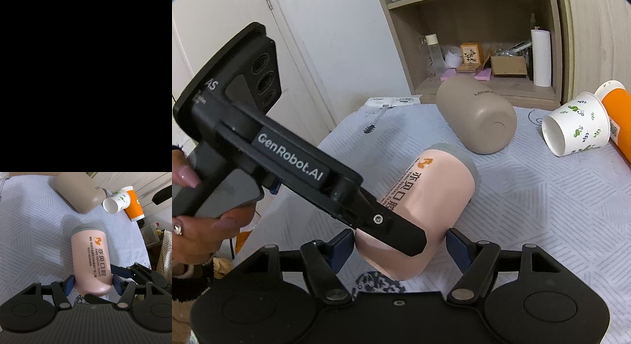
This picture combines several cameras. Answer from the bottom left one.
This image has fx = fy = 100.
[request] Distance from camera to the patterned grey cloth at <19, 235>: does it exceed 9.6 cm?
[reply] Yes.
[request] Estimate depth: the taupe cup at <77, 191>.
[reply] It's about 15.9 cm away.
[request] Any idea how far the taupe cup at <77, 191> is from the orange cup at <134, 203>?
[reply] 24.6 cm
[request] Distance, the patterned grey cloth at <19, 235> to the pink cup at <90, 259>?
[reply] I get 12.8 cm.
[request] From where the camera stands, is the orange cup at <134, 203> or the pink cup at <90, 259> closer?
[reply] The pink cup, it seems.
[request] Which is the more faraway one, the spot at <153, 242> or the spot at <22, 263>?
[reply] The spot at <153, 242> is more distant.
